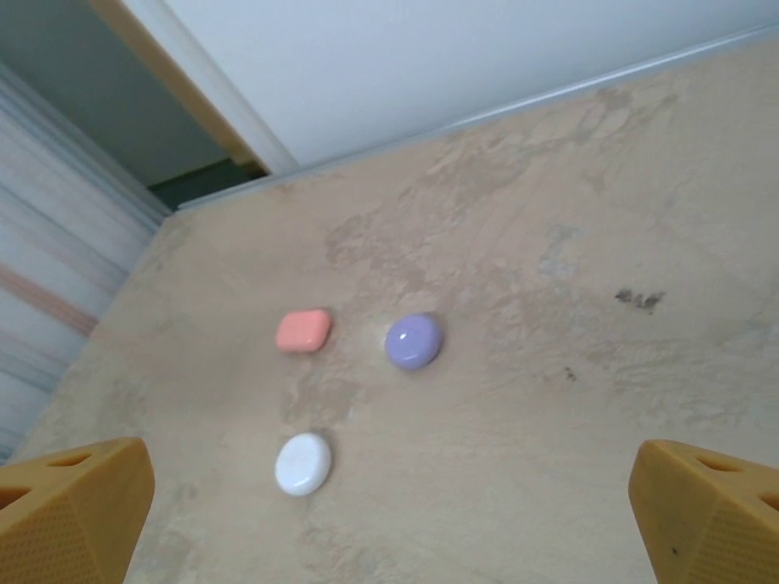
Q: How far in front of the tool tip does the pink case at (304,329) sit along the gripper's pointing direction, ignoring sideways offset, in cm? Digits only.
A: 34.3
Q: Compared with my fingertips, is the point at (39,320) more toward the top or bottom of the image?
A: top
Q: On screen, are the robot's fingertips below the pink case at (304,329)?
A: yes
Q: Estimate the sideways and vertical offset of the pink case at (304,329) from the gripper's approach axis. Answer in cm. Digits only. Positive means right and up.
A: (-8.9, -17.1)
